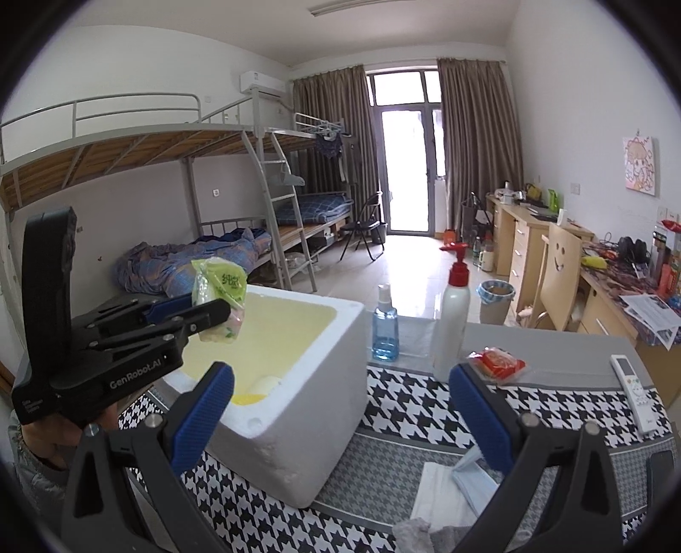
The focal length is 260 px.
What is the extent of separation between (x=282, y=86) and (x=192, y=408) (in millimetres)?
4378

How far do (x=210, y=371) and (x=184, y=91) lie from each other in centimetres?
314.6

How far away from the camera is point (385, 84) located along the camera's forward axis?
3.010 meters

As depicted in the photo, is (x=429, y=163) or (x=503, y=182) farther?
(x=429, y=163)

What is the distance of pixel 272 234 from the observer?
1867mm

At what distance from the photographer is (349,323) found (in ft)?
0.760

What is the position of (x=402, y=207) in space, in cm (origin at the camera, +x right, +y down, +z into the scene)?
(95.3, -126.3, 380.3)

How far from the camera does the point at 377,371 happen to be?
15.47 inches

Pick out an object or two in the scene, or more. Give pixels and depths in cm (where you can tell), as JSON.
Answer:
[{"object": "blue spray bottle", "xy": [385, 328], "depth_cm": 39.4}, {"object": "box", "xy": [315, 404], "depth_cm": 18.4}, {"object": "blue face mask", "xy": [473, 472], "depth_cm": 20.4}, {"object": "white remote", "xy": [634, 391]}, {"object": "pump bottle", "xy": [453, 323], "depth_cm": 31.0}, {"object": "red snack packet", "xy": [496, 362], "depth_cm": 33.9}]

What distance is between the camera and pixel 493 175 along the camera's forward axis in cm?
288.0

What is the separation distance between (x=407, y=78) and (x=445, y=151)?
1.331 metres

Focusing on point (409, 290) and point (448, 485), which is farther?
point (409, 290)

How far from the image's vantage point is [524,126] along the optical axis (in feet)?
7.271

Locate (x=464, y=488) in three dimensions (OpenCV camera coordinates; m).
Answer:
(0.125, 0.202, 0.185)

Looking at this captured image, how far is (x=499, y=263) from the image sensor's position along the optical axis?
227.9cm

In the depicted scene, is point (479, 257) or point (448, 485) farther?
point (479, 257)

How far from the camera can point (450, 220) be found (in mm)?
3364

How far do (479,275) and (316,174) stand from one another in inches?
111.81
